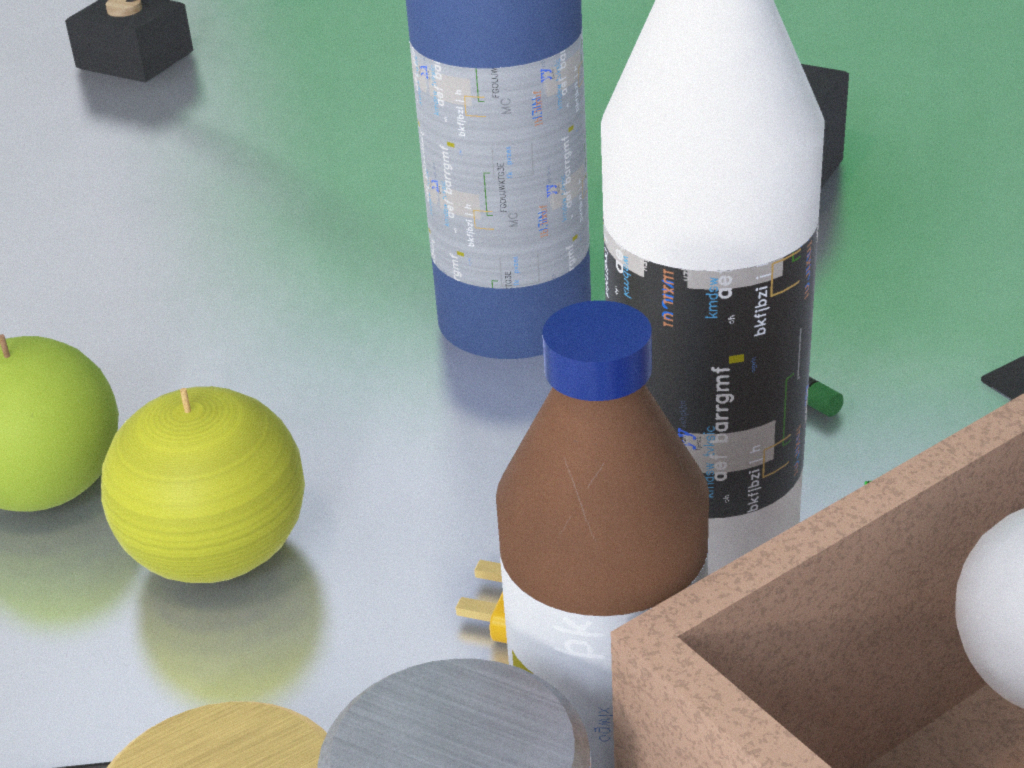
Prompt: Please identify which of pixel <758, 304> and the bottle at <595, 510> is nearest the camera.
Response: It looks like the bottle at <595, 510> is nearer.

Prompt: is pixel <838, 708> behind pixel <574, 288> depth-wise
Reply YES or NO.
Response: NO

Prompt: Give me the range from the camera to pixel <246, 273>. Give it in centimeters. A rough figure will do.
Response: Looks like 85cm.

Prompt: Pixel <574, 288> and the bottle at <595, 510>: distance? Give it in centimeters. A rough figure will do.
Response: About 32cm apart.

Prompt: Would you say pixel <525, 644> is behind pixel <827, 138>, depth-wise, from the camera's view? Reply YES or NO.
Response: NO

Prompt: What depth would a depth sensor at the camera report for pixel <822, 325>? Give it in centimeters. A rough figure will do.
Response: Depth: 78cm.

